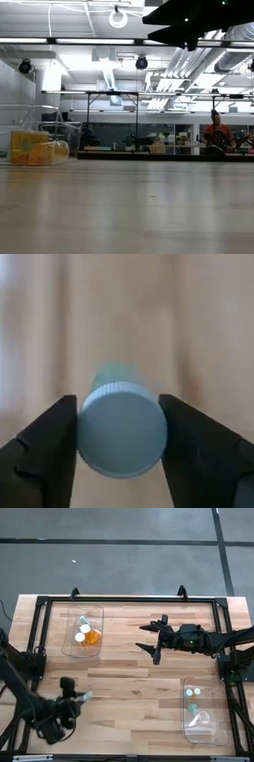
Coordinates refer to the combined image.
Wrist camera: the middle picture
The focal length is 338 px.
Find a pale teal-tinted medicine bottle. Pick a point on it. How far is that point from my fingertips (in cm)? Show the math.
Where the fingertips would meet: pixel (121, 412), depth ≈ 11.0 cm
Pale teal-tinted medicine bottle: pixel (119, 428), depth ≈ 9.2 cm
Forward = object depth − fingertip depth = 9.2 − 11.0 = -1.8 cm
Right of the fingertips ≈ -0.2 cm
Down from the fingertips ≈ 0.1 cm
Total distance = √(forward² + right² + down²) = √((-1.8)² + (-0.2)² + 0.1²) = 1.8 cm
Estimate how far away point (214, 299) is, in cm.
23.2
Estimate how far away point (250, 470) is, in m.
0.06
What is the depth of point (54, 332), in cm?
29.9
